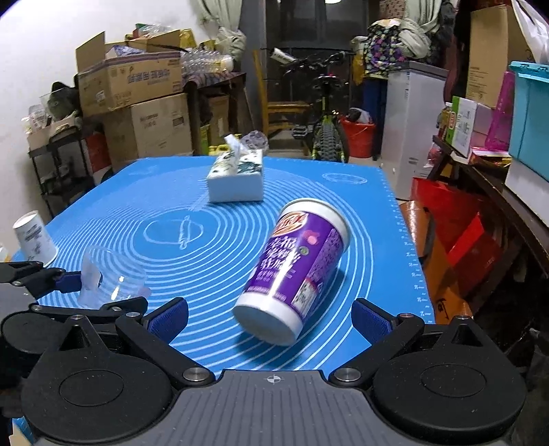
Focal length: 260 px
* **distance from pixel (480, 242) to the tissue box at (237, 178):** 2.1 ft.
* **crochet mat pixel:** No crochet mat in this image.
